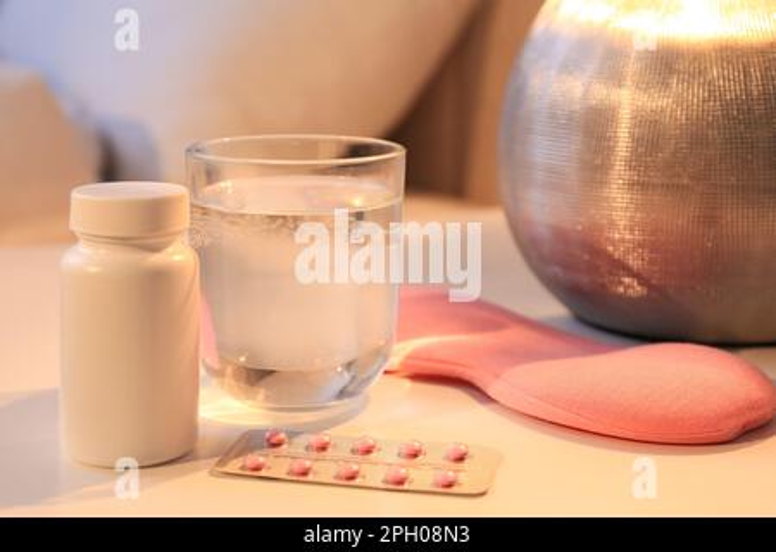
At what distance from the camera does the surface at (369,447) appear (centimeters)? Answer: The depth of the surface at (369,447) is 65.3 centimetres.
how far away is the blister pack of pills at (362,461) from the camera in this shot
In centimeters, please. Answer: Looking through the camera, the blister pack of pills at (362,461) is about 64.6 centimetres away.
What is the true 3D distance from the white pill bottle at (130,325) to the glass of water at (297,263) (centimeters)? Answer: Between the white pill bottle at (130,325) and the glass of water at (297,263), the distance is 6.9 centimetres.
